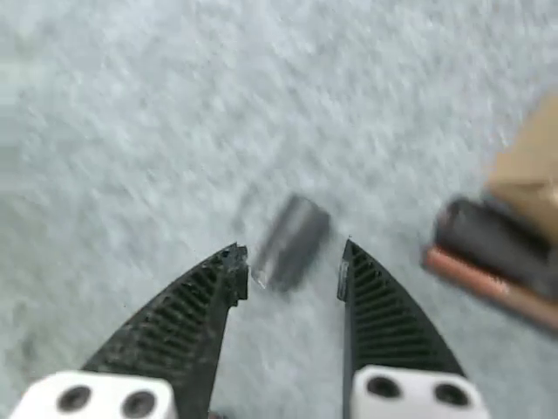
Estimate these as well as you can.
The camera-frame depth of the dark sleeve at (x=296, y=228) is 5.7 inches.
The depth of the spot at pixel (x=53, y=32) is 5.9 inches.
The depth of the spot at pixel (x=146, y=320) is 3.7 inches.
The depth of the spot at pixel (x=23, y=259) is 6.2 inches.
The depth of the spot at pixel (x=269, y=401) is 6.3 inches.
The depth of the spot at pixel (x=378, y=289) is 4.3 inches.
